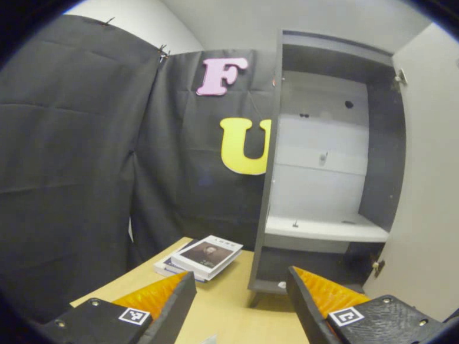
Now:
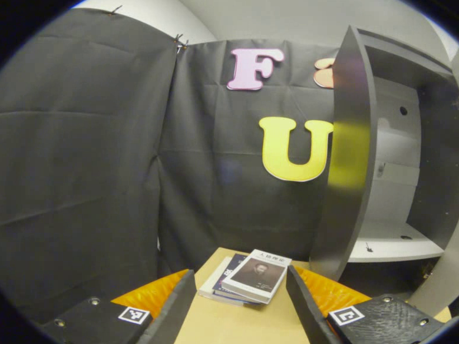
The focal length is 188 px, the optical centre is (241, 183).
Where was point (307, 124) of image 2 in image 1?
[262, 123]
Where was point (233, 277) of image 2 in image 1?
[182, 254]
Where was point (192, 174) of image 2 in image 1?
[162, 167]
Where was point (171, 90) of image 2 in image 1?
[150, 95]
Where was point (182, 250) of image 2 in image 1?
[150, 236]
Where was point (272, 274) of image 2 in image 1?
[219, 255]
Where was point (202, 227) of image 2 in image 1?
[169, 216]
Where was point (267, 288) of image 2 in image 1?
[210, 265]
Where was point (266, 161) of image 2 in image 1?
[224, 157]
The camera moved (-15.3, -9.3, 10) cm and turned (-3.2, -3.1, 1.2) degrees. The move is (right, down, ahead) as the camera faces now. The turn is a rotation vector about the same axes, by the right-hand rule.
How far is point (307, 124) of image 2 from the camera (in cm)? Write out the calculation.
In image 1: (262, 123)
Lens distortion: too large to triangulate
Depth ≈ 77.2 cm
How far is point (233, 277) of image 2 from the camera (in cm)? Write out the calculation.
In image 1: (182, 254)
Lens distortion: too large to triangulate
Depth ≈ 55.6 cm
